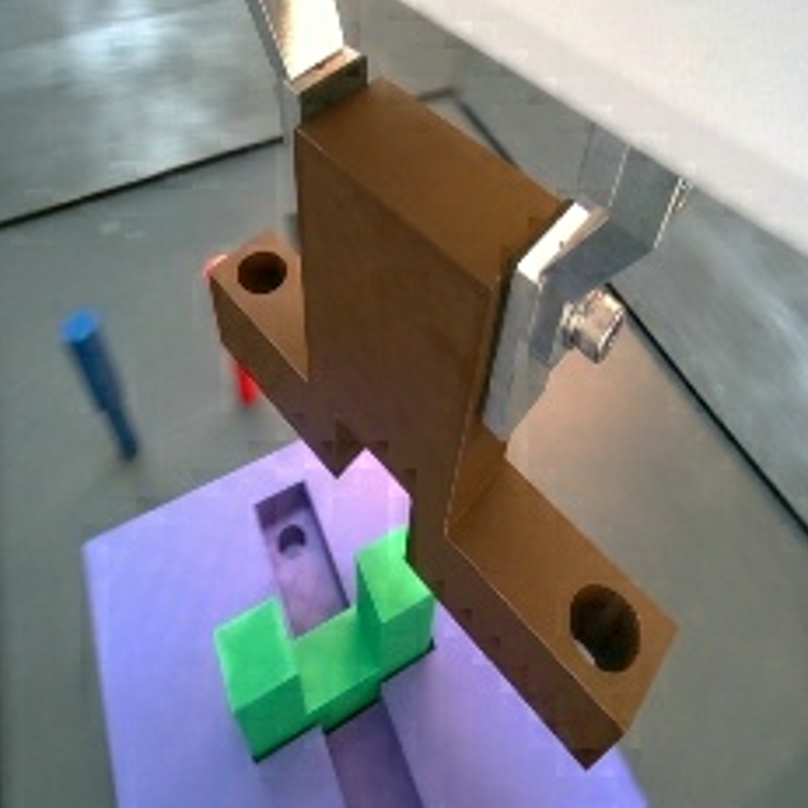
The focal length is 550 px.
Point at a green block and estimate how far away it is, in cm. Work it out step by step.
Pixel: (397, 606)
Opposite edges: (368, 546), (414, 655)
Span in pixels = √((414 - 368)² + (655 - 546)²) = 118 px
Physical span ≈ 5.6 cm
Depth = focal length × physical span / span in pixels = 550 × 5.6 / 118 = 26.1 cm
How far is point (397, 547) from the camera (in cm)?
26.6
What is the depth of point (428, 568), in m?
0.193
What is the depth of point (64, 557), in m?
0.378
